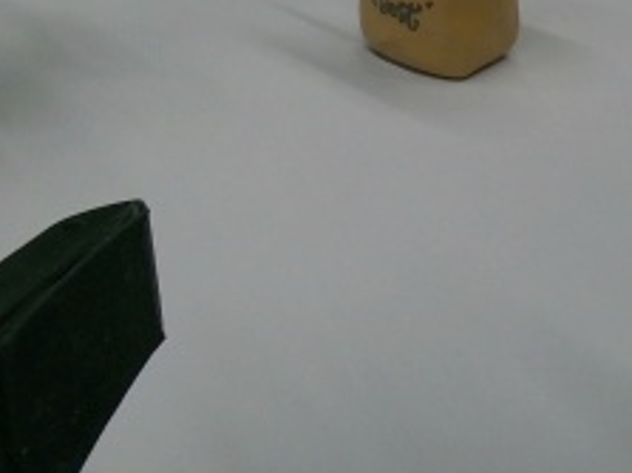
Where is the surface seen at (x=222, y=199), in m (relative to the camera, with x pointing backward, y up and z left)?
(-0.238, 0.014, 0.034)

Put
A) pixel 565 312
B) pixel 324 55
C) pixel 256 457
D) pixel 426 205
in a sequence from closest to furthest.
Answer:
pixel 256 457 → pixel 565 312 → pixel 426 205 → pixel 324 55

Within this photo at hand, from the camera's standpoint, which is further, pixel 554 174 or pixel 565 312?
pixel 554 174

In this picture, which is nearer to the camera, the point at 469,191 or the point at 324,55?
the point at 469,191

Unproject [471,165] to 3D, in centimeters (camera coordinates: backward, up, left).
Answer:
(-24.3, 2.9, -6.4)

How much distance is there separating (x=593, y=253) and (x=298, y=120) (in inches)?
5.63

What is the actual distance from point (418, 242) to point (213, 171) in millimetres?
91

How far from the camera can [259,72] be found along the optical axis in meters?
0.321

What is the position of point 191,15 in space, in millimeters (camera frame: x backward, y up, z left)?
(-386, 138, 76)

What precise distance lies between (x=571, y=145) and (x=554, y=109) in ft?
0.105

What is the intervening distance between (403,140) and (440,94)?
1.79 inches

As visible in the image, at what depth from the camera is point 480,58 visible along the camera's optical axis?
295mm

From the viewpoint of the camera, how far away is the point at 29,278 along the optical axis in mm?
70

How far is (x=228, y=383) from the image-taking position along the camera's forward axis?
175mm

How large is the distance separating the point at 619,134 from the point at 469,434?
0.544ft

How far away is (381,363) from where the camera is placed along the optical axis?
175 mm

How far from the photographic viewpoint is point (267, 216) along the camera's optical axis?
0.748 ft

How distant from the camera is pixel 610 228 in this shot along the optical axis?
0.208 metres

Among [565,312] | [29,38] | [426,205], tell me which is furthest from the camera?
[29,38]

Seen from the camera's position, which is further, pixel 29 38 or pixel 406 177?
pixel 29 38

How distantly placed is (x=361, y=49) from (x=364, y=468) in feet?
0.801

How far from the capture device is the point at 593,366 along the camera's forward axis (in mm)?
166

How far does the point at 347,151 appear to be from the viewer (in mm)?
257
